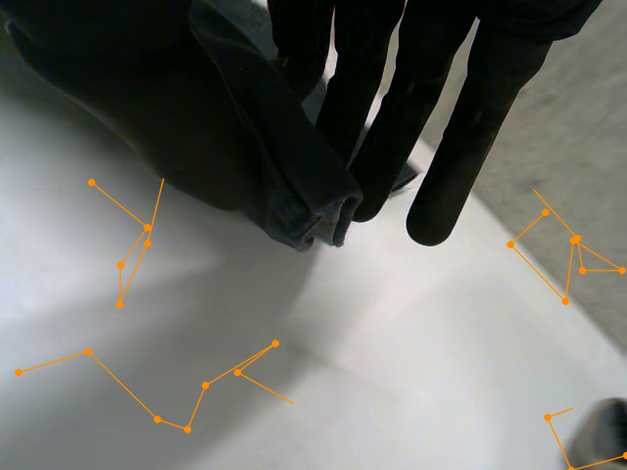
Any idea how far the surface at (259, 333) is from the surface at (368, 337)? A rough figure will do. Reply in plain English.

The surface at (259, 333) and the surface at (368, 337) are 0.08m apart.

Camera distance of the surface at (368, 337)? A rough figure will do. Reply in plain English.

From the viewpoint of this photo, the surface at (368, 337) is 0.25m away.

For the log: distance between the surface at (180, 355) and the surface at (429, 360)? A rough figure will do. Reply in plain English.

The real-world distance between the surface at (180, 355) and the surface at (429, 360) is approximately 0.17m.

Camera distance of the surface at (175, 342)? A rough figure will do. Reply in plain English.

In this image, the depth of the surface at (175, 342) is roughly 0.17m.

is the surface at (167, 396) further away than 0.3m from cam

No

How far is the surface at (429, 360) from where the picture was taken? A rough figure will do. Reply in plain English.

Measured from the camera, the surface at (429, 360) is 0.27m away.

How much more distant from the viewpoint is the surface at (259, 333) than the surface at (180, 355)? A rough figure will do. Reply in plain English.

With the surface at (180, 355) set to zero depth, the surface at (259, 333) sits at 0.03m.

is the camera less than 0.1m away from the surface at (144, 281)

No

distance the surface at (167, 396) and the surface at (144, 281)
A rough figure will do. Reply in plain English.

The surface at (167, 396) and the surface at (144, 281) are 0.05m apart.

